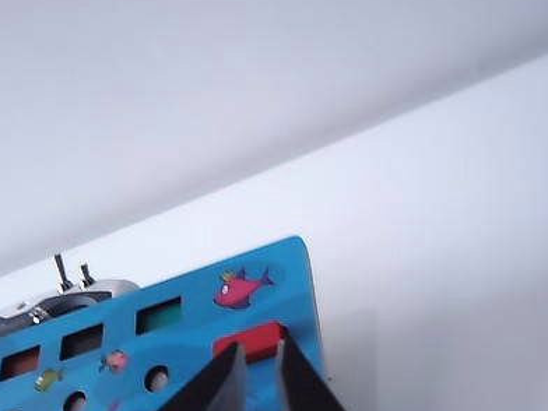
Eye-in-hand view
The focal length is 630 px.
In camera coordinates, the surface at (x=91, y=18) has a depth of 0.52 m.
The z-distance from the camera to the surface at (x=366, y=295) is 0.36 m.
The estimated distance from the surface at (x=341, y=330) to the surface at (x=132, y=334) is 0.11 m.
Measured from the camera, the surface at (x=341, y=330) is 0.35 m away.
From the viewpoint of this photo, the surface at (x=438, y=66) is 0.54 m away.
